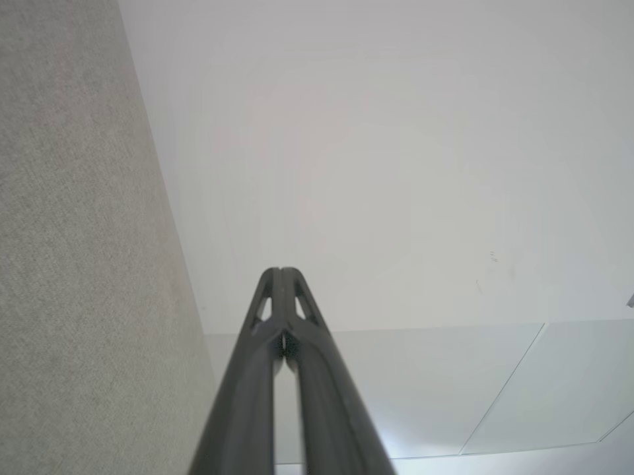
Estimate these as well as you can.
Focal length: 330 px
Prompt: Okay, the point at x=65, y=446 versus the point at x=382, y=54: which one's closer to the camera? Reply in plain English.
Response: Of the two, the point at x=65, y=446 and the point at x=382, y=54, the one nearest the camera is the point at x=65, y=446.

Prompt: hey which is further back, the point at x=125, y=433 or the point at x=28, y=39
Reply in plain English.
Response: Ranking the point at x=125, y=433 and the point at x=28, y=39 by depth, the farther comes out as the point at x=125, y=433.

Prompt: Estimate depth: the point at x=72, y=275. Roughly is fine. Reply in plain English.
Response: The photo places the point at x=72, y=275 at a depth of 20cm.

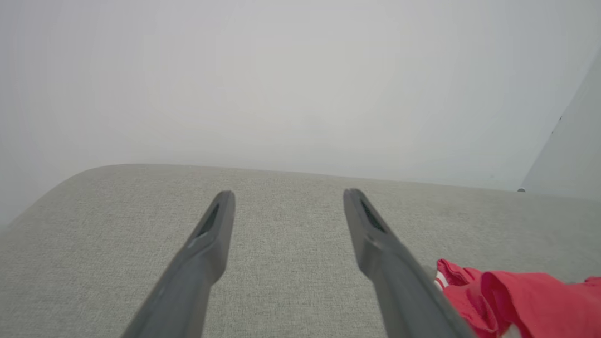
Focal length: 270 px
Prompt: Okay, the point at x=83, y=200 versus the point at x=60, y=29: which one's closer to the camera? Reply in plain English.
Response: Of the two, the point at x=83, y=200 and the point at x=60, y=29, the one nearest the camera is the point at x=83, y=200.

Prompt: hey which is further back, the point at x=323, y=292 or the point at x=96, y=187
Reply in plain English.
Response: Ranking the point at x=323, y=292 and the point at x=96, y=187 by depth, the farther comes out as the point at x=96, y=187.

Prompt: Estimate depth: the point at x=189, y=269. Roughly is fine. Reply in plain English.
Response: The photo places the point at x=189, y=269 at a depth of 7cm.

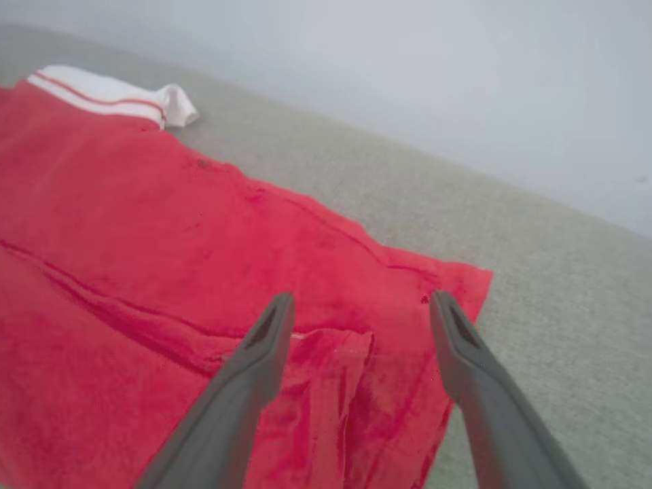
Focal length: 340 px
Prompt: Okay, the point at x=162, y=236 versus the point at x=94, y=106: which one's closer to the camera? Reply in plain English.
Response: Of the two, the point at x=162, y=236 and the point at x=94, y=106, the one nearest the camera is the point at x=162, y=236.

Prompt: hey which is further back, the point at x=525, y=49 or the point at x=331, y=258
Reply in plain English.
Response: Ranking the point at x=525, y=49 and the point at x=331, y=258 by depth, the farther comes out as the point at x=525, y=49.

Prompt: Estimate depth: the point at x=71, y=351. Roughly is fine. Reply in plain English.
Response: The photo places the point at x=71, y=351 at a depth of 17cm.

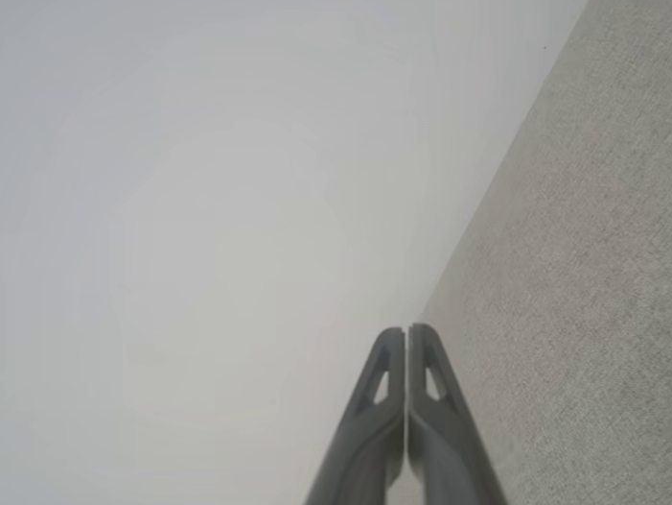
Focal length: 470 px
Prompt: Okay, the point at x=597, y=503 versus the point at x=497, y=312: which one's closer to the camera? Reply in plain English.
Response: Of the two, the point at x=597, y=503 and the point at x=497, y=312, the one nearest the camera is the point at x=597, y=503.

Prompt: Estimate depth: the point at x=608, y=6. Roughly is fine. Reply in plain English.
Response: The photo places the point at x=608, y=6 at a depth of 29cm.

